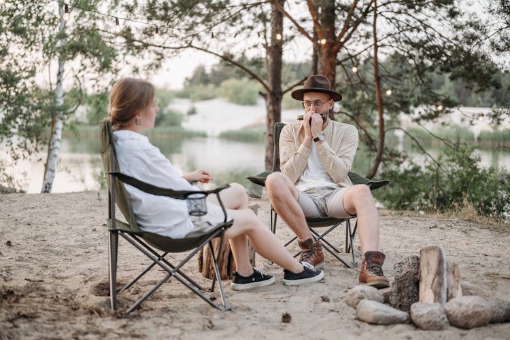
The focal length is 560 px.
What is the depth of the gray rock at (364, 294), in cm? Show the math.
Opposite edges: (344, 300), (382, 293)
Physical size ≈ 17.5 cm
Size in pixels = √((382 - 344)² + (300 - 293)²) = 39 px
Distance from the camera = focal length × physical size / size in pixels = 560 × 17.5 / 39 = 251.3 cm
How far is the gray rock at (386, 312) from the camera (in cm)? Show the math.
Opposite edges: (356, 309), (409, 319)
Physical size ≈ 22.1 cm
Size in pixels = √((409 - 356)² + (319 - 309)²) = 54 px
Distance from the camera = focal length × physical size / size in pixels = 560 × 22.1 / 54 = 229.2 cm
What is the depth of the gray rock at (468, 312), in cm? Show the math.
Opposite edges: (444, 310), (492, 310)
Physical size ≈ 18.5 cm
Size in pixels = 492 - 444 = 48 px
Distance from the camera = focal length × physical size / size in pixels = 560 × 18.5 / 48 = 215.8 cm
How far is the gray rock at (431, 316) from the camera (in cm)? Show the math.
Opposite edges: (410, 316), (446, 316)
Physical size ≈ 14.2 cm
Size in pixels = 446 - 410 = 36 px
Distance from the camera = focal length × physical size / size in pixels = 560 × 14.2 / 36 = 220.9 cm
